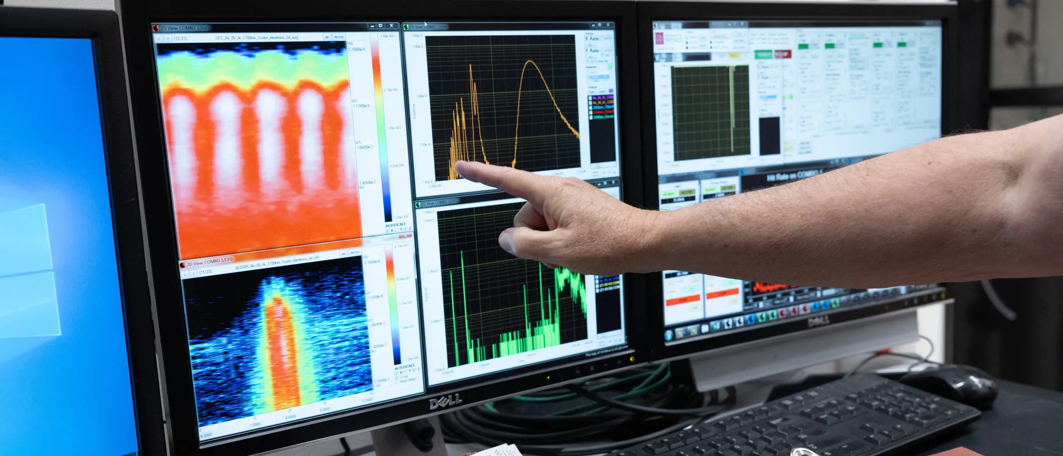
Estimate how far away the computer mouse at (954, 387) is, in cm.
97.4
